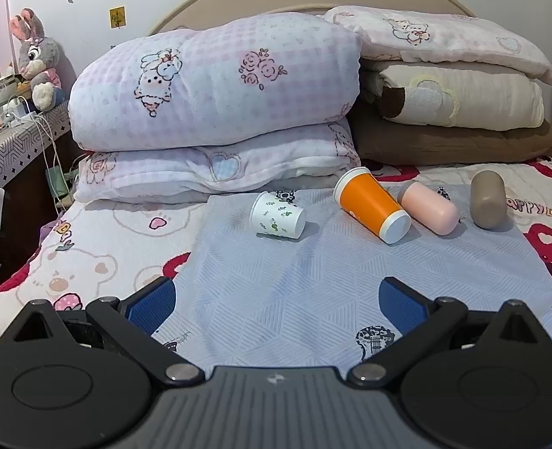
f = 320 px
### Where along the depth axis is pixel (340, 315), counting from the camera? Measure in centimetres.
42.6 cm.

### For this image, determine the depth of the pink cup. Measure in centimetres.
51.7 cm.

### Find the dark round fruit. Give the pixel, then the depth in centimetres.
No dark round fruit in view.

### Which object, pixel (80, 252) or the light blue cloth at (278, 283), has more distance to the camera?
Pixel (80, 252).

### Could you estimate how far the taupe cup is from the camera? Measure in centimetres.
48.8 cm.

